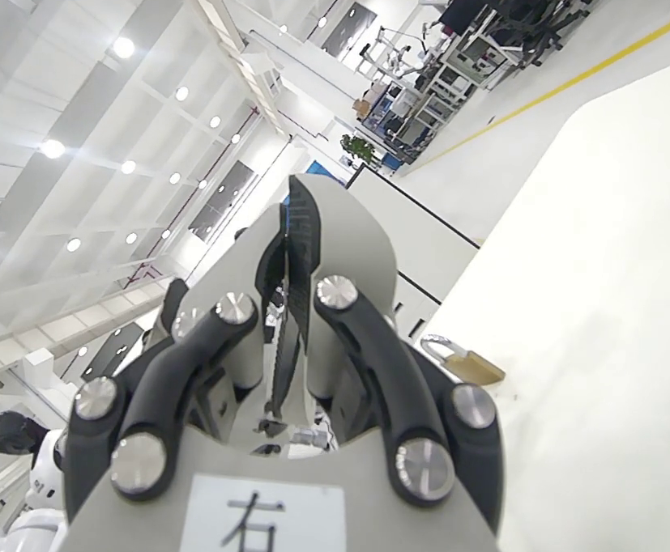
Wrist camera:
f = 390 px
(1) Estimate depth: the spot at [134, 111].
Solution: 13 feet
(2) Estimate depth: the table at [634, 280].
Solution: 1 foot
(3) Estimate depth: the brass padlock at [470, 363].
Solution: 1 foot
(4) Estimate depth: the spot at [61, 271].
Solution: 15 feet
